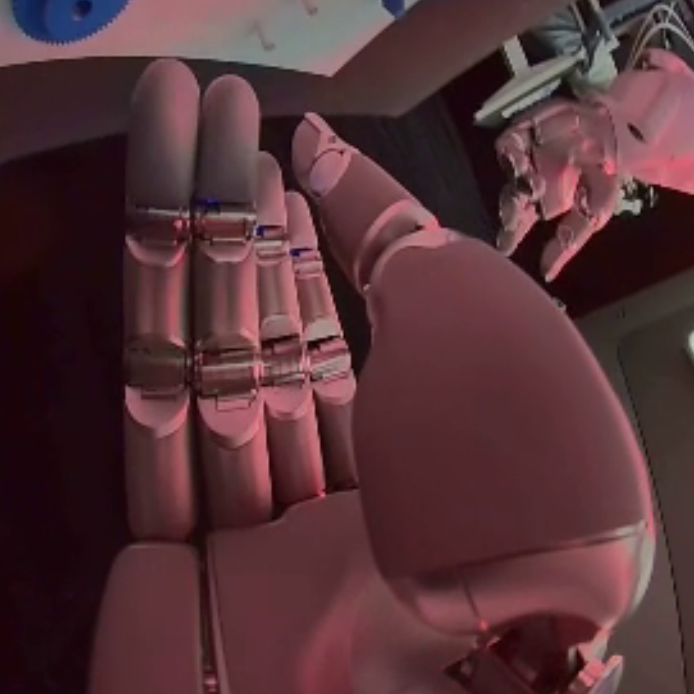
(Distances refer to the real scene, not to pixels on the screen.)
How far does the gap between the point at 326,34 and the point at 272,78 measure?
0.070m

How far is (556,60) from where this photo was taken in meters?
1.125

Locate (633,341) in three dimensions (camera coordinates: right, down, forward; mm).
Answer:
(1921, 35, 1824)

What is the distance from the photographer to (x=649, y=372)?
5.281 ft

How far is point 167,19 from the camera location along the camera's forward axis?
0.155 meters

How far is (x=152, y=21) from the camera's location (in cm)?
14.9

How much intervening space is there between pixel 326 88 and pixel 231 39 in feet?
0.678

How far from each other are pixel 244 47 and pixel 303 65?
9.6 centimetres

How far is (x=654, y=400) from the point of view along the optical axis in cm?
148.1

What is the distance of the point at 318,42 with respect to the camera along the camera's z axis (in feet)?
0.897

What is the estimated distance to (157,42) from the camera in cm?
16.7

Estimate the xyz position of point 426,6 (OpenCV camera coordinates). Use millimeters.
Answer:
(81, -296, 291)

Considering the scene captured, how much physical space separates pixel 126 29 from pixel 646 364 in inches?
99.28

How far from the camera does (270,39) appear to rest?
0.761ft

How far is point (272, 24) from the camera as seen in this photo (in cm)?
21.4

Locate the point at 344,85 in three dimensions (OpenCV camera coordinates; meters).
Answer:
(-0.008, -0.279, 0.406)
